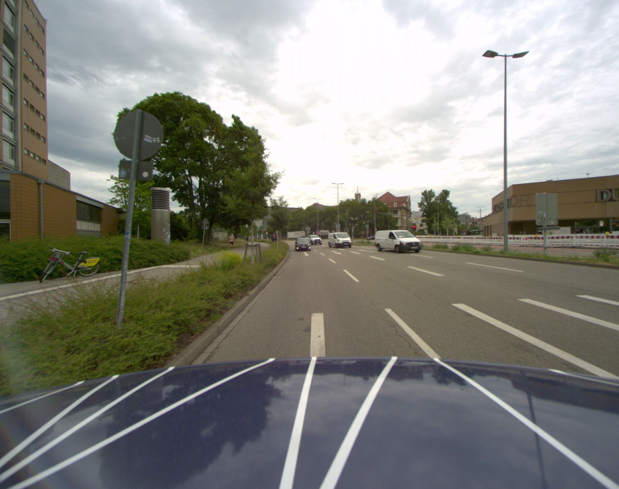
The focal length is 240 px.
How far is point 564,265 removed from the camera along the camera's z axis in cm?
966

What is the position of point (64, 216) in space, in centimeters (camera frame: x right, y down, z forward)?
(-1744, -199, 1723)

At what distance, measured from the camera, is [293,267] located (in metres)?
13.0

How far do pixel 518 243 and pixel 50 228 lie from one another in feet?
151

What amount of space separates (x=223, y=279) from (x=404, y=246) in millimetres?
15652

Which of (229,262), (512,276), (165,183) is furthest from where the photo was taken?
(165,183)

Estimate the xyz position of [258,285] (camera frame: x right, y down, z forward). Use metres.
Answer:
(-1.59, 1.29, 7.55)

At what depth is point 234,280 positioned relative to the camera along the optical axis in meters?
6.84

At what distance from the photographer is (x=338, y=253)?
21.6 metres

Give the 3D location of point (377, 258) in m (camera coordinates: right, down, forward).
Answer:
(4.72, 0.96, 16.49)

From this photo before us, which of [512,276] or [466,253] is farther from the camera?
[466,253]

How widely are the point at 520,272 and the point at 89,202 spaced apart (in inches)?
1194

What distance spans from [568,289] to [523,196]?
3130 cm

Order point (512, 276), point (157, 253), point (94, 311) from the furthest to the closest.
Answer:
point (157, 253) > point (512, 276) > point (94, 311)

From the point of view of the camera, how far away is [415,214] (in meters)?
46.7

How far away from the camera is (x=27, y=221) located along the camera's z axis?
44.6ft

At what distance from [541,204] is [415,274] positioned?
8.38m

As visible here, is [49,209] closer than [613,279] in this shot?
No

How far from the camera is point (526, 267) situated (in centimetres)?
1005

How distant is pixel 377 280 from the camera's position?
8.70 m

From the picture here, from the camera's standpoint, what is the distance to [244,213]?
9569 mm

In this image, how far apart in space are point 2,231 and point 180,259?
510 inches

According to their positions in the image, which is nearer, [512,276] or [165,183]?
[512,276]
